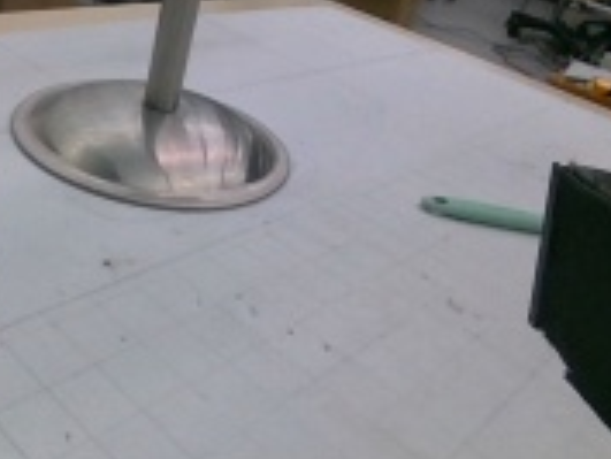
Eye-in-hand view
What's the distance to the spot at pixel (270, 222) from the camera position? 35.4 cm.
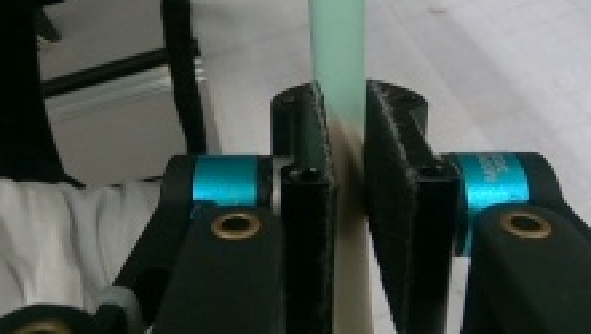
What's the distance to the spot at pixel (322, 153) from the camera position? 8.2 cm.
